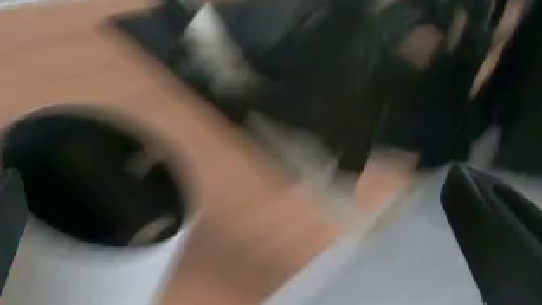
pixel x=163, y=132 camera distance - 78.3 centimeters
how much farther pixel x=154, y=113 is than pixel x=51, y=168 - 43.1 centimeters
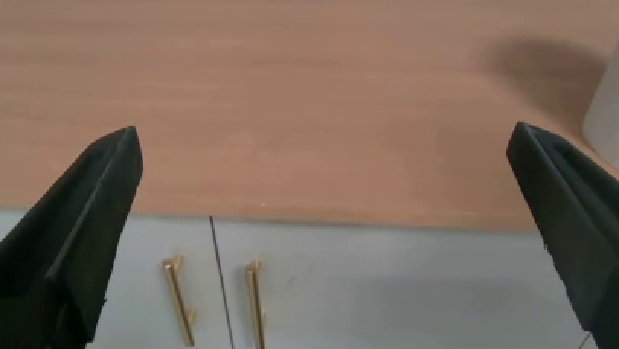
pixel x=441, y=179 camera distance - 44.8 centimeters
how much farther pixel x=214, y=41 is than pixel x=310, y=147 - 16.9 centimeters
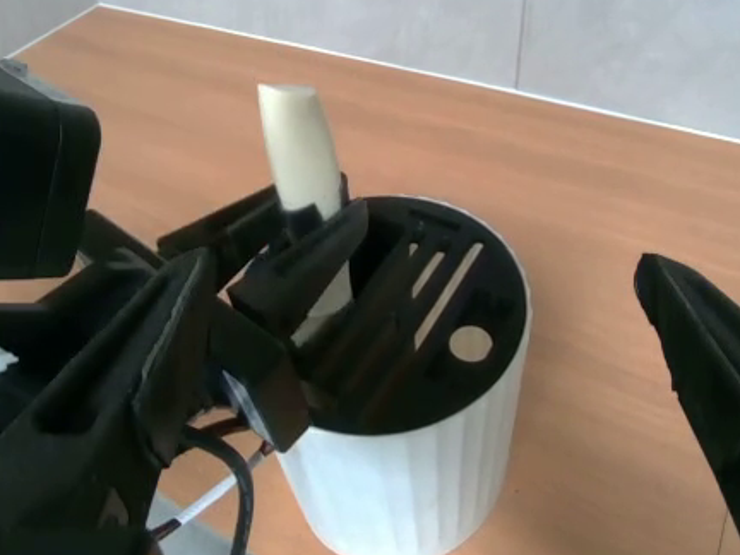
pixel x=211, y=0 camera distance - 86.9 centimeters
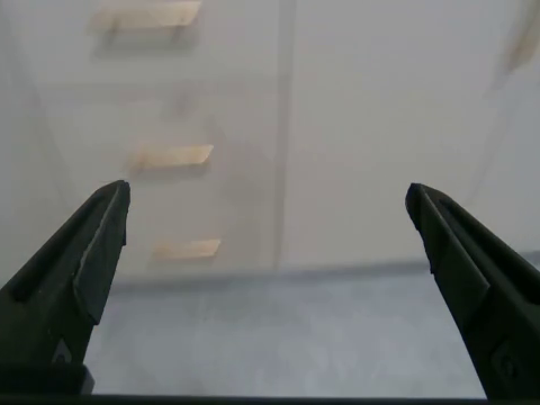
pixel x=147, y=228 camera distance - 76.4 centimeters
